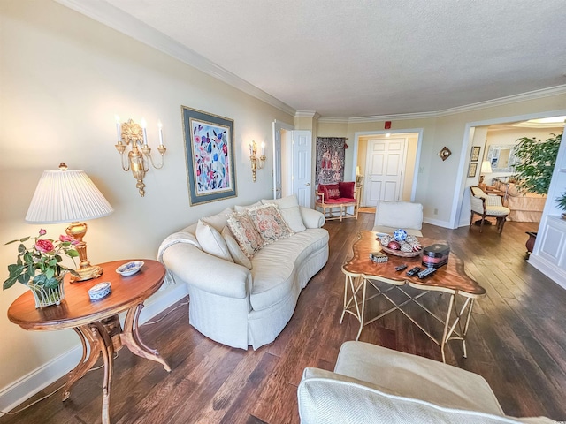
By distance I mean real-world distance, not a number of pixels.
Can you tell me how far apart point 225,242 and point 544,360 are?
2.49 m

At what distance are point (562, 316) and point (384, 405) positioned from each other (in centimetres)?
289

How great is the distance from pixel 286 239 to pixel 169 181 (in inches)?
55.7

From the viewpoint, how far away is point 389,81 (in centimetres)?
295

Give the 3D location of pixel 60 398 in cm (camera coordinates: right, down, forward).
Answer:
(-133, 112, 134)

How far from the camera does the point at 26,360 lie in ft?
4.42

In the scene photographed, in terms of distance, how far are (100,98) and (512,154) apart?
348 inches

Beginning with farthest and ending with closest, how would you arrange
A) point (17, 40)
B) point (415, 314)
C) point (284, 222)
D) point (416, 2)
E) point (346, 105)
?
point (346, 105) → point (284, 222) → point (415, 314) → point (416, 2) → point (17, 40)

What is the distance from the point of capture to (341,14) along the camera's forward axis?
160 cm

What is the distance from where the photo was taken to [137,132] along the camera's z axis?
1.79 m

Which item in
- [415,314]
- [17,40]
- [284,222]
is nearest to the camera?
[17,40]

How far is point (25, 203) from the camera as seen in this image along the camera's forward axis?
128cm

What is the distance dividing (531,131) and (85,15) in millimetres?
9006

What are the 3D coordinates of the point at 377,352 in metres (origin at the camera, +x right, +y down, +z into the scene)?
(0.47, 0.70, 1.11)

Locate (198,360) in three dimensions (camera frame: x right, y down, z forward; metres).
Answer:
(-0.61, 1.07, 1.61)

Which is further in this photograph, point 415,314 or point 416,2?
point 415,314

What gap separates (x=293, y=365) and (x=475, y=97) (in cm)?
482

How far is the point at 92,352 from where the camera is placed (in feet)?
4.24

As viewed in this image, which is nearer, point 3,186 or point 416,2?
point 3,186

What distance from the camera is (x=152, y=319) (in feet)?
6.62

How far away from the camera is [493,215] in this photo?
4.37 meters

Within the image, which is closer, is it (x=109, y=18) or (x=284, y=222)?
(x=109, y=18)

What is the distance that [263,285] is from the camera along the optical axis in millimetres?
1741
